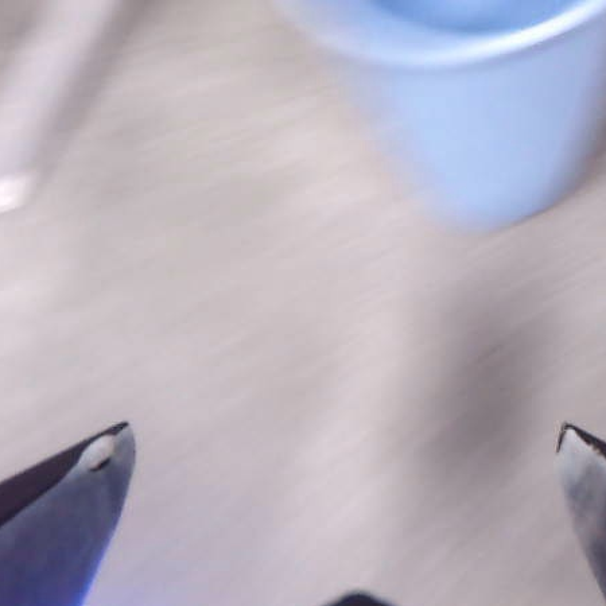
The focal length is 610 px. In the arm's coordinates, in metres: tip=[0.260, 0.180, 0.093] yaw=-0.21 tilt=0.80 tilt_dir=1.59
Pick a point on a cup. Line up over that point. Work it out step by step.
Cup: at (486, 96)
Spot straight below the gripper: (401, 492)
Error right in the image ~ 0.037 m
Error up in the image ~ 0.087 m
Image right, in the arm's axes = (cos(yaw), sin(yaw)) = (cos(-0.21), sin(-0.21)) = (0.978, -0.208)
Image up, in the arm's axes = (-sin(yaw), cos(yaw)) = (0.208, 0.978)
Move = error right * image right + error up * image up = 0.037 * (0.978, -0.208) + 0.087 * (0.208, 0.978) = (0.054, 0.077) m
New position = tip + move = (0.260, 0.180) + (0.054, 0.077) = (0.314, 0.257) m
Distance to move = sqrt(0.054**2 + 0.077**2) = 0.094 m
Lined up before the move (within 0.02 m)? 0.094 >= 0.02, so no
